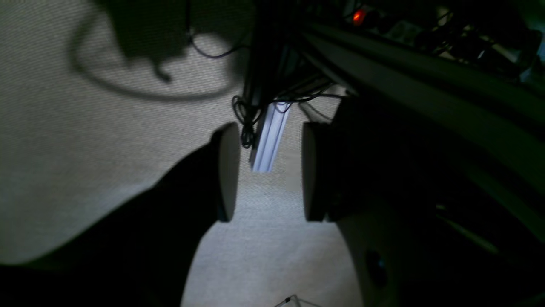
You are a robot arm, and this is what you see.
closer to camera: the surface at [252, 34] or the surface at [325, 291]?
surface at [252, 34]
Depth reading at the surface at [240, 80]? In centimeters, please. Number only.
57
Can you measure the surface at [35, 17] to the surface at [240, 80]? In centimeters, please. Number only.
41
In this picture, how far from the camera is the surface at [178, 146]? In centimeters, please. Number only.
64
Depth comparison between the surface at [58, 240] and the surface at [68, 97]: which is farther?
surface at [58, 240]
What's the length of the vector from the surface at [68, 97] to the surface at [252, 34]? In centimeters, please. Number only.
44
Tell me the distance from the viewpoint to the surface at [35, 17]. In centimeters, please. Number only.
43
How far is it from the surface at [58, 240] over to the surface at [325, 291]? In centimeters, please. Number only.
131
